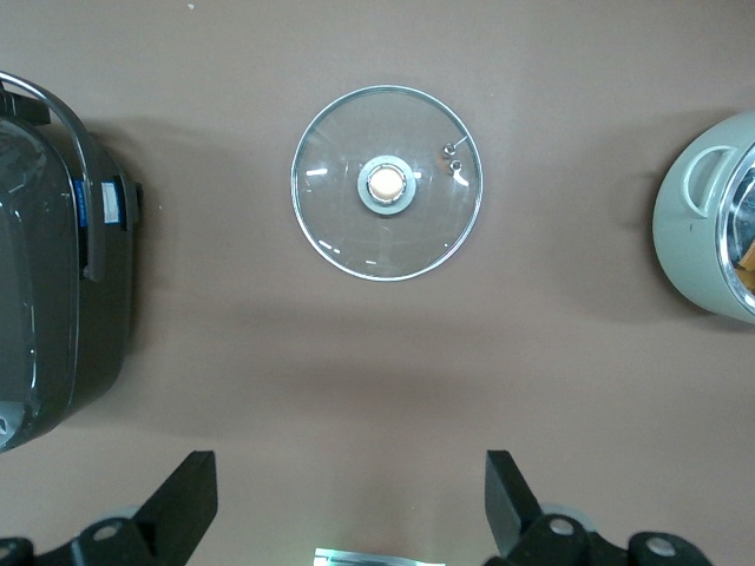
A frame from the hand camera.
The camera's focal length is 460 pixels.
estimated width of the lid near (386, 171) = 0.239 meters
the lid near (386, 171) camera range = 0.517 meters
